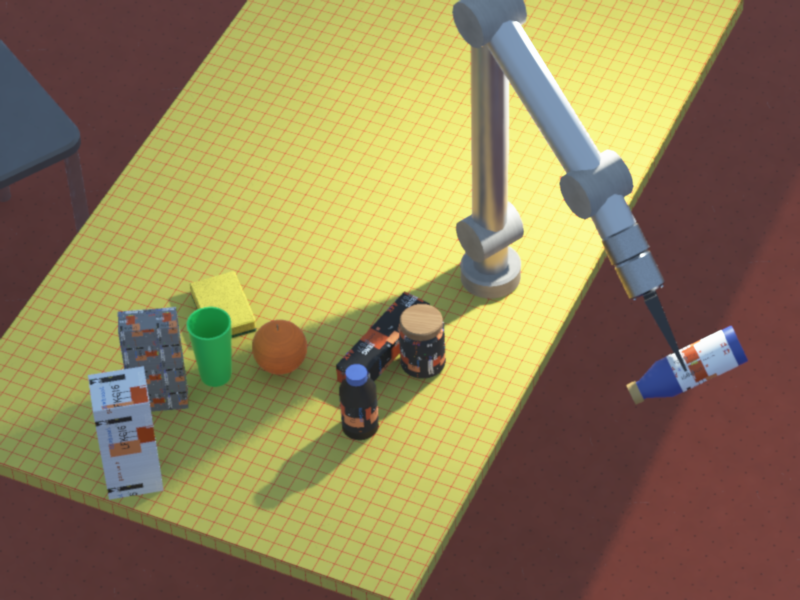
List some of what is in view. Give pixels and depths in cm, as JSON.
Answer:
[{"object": "box", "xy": [125, 432], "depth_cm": 386.3}]

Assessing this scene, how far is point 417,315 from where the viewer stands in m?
4.04

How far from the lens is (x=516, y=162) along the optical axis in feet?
14.40

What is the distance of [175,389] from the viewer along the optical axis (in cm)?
403.8

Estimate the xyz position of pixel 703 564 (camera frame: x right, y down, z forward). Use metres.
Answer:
(0.529, 0.461, 4.863)

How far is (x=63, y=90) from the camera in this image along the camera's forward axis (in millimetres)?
5749

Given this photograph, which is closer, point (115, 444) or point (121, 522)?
point (115, 444)

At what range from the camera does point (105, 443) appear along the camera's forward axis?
12.703ft

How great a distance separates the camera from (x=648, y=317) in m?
5.26

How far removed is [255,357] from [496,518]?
3.267 ft

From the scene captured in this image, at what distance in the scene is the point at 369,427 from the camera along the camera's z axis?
4003mm

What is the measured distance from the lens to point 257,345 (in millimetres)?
4070

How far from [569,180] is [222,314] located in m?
0.57

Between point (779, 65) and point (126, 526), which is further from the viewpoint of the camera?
point (779, 65)

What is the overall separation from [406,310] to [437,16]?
2.487ft

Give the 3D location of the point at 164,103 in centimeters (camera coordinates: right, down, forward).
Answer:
(-48.2, -40.2, 571.1)

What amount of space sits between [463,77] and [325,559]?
0.99 metres

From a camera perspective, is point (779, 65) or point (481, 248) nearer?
point (481, 248)
